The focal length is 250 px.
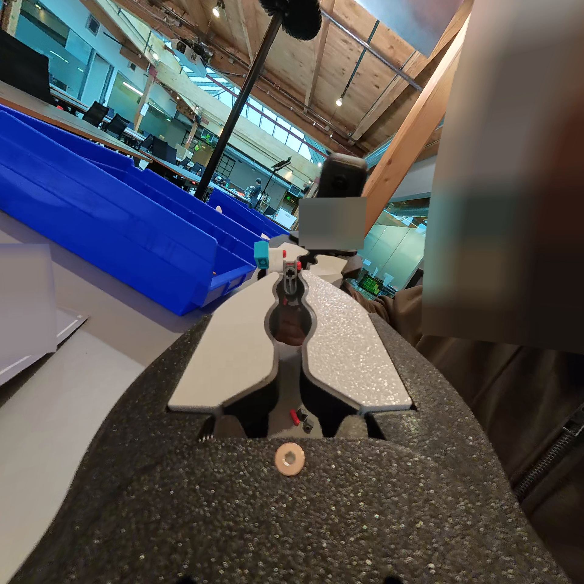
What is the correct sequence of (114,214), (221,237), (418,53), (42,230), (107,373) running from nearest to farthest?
(107,373) → (114,214) → (42,230) → (221,237) → (418,53)

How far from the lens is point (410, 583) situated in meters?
0.036

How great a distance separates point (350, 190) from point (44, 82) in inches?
132.90

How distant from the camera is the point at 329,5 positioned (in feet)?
9.509

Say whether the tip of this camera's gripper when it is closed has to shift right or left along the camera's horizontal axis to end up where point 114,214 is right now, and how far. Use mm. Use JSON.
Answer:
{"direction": "left", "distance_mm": 181}

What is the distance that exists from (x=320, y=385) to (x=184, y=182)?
490.0cm

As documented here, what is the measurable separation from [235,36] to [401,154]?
4.911m

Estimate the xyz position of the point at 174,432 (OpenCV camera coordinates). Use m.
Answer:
(-0.028, 0.033, 0.058)

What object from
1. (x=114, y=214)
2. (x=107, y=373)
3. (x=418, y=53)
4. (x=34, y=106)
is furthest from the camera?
(x=418, y=53)

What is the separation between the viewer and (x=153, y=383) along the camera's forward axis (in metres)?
0.069

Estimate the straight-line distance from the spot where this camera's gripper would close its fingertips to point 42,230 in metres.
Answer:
0.312

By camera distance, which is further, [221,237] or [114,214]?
[221,237]

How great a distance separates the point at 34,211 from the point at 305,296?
342 mm

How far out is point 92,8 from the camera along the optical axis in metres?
4.890

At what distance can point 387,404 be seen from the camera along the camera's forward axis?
0.211 ft

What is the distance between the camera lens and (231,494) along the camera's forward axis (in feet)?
0.147

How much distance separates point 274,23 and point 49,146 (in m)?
1.637

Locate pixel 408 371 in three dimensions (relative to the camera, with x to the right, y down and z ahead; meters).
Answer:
(0.034, 0.024, 0.073)

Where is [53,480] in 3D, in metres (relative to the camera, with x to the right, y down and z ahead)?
(-0.111, 0.088, 0.115)

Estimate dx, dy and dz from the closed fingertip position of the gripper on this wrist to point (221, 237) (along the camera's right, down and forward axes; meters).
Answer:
(-0.127, -0.089, 0.297)

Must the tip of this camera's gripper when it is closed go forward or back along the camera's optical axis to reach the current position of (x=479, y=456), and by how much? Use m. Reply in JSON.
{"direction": "back", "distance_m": 0.090}

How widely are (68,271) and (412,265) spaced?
438.2 centimetres

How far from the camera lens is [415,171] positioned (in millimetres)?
4231

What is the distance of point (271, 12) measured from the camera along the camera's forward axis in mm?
1337

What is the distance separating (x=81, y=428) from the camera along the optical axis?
5.45 inches

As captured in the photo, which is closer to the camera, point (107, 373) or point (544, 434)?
point (107, 373)

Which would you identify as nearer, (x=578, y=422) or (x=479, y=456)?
(x=479, y=456)
